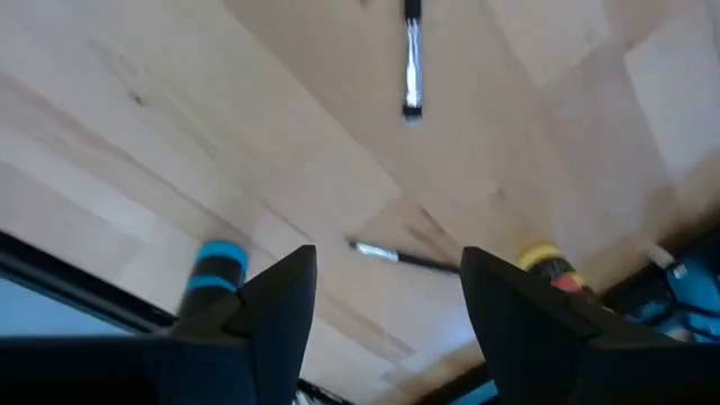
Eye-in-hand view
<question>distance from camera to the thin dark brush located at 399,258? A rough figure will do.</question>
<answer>Approximately 259 mm.</answer>
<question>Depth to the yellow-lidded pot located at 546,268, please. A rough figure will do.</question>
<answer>Around 256 mm.</answer>
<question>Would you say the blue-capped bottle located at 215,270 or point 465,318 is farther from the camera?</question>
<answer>It's point 465,318.</answer>
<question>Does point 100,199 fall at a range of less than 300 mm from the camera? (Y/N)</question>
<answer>Y</answer>
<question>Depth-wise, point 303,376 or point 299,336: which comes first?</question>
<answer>The nearer one is point 299,336.</answer>
